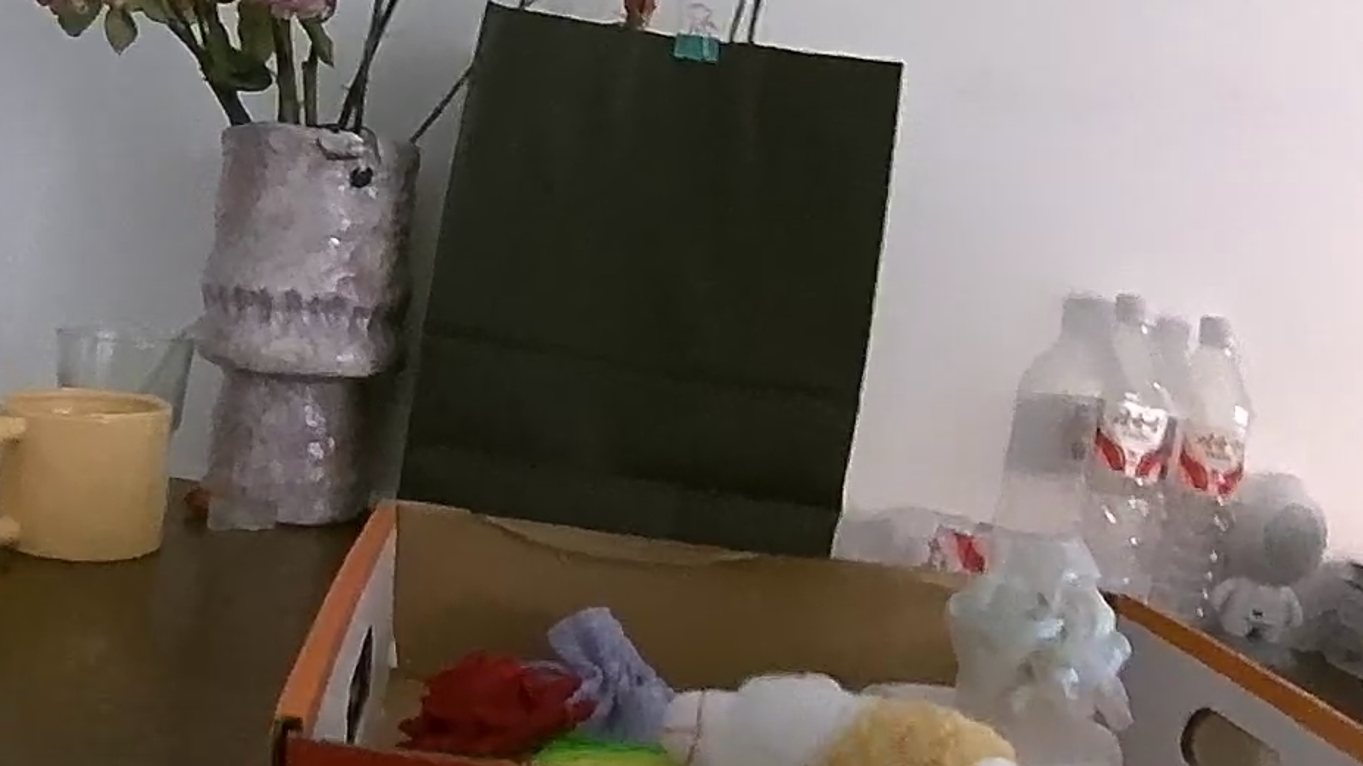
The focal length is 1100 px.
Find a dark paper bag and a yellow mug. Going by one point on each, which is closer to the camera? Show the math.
Dark paper bag: at (650, 303), depth ≈ 61.4 cm
Yellow mug: at (78, 488), depth ≈ 52.3 cm
Depths: 52.3 < 61.4
Answer: yellow mug
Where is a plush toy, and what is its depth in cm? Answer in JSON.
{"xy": [790, 728], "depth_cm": 27.8}
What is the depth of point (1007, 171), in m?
0.680
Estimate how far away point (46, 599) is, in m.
0.473
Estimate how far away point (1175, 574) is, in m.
0.661
